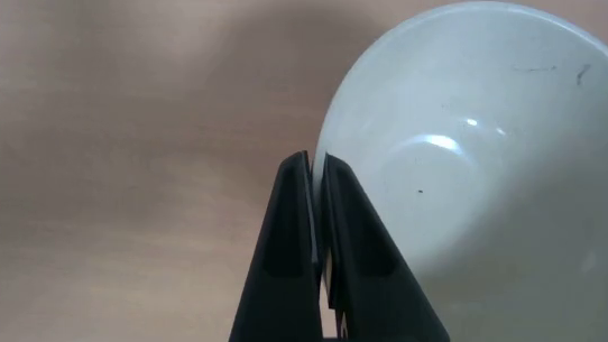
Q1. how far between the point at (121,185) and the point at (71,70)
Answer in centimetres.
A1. 7.5 cm

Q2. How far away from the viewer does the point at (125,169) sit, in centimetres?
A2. 21.2 cm

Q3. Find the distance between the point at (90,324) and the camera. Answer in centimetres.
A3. 18.9 cm

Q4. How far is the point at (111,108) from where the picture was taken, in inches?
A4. 8.5 in

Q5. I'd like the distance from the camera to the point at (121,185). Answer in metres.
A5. 0.209 m

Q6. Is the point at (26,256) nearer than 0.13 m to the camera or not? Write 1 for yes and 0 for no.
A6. 0

